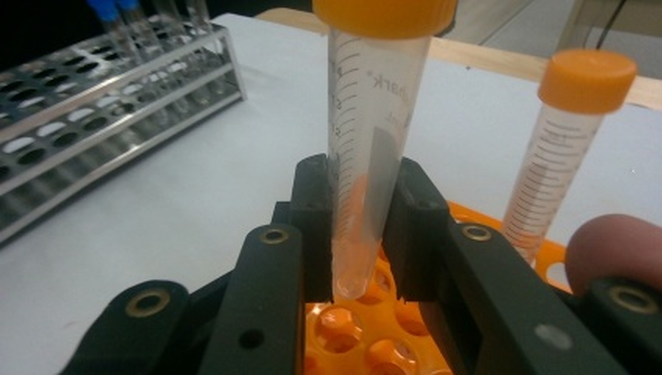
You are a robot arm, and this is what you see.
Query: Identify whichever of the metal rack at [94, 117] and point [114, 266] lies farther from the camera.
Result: The metal rack at [94, 117].
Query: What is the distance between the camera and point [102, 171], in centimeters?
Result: Approximately 26.6 cm.
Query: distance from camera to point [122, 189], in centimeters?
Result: Approximately 27.0 cm.
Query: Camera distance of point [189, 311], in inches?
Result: Approximately 2.4 in.
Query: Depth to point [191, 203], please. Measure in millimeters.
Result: Approximately 253 mm.
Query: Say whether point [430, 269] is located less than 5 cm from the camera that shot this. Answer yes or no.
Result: No.
